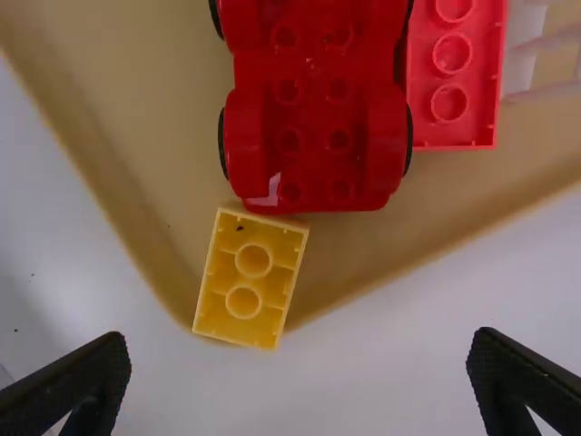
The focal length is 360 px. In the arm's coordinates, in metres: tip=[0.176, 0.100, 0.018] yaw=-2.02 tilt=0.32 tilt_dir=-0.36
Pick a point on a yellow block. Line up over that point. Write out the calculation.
Yellow block: pixel (245, 279)
Going straight down, the gripper lands at: (303, 285)
Gap right in the picture ≈ -0.022 m
Gap up in the picture ≈ 0.008 m
Picture right, in the arm's axes = (cos(yaw), sin(yaw)) = (cos(-2.02), sin(-2.02)) = (-0.434, -0.901)
Picture up, in the arm's axes = (-sin(yaw), cos(yaw)) = (0.901, -0.434)
Move = gap right * picture right + gap up * picture up = -0.022 * (-0.434, -0.901) + 0.008 * (0.901, -0.434) = (0.017, 0.016) m
Target = tip + move = (0.176, 0.100) + (0.017, 0.016) = (0.193, 0.116) m
Length of the move = sqrt(0.017^2 + 0.016^2) = 0.023 m
Already lined up (within 0.02 m)? 0.023 >= 0.02, so no
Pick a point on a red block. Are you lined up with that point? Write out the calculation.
Red block: pixel (452, 82)
Going straight down, the gripper lands at: (303, 285)
Gap right in the picture ≈ 0.049 m
Gap up in the picture ≈ 0.076 m
Picture right, in the arm's axes = (cos(yaw), sin(yaw)) = (cos(-2.02), sin(-2.02)) = (-0.434, -0.901)
Picture up, in the arm's axes = (-sin(yaw), cos(yaw)) = (0.901, -0.434)
Move = gap right * picture right + gap up * picture up = 0.049 * (-0.434, -0.901) + 0.076 * (0.901, -0.434) = (0.047, -0.077) m
Target = tip + move = (0.176, 0.100) + (0.047, -0.077) = (0.223, 0.023) m
Length of the move = sqrt(0.047^2 + (-0.077)^2) = 0.090 m
Lined up (within 0.02 m)? 0.090 >= 0.02, so no
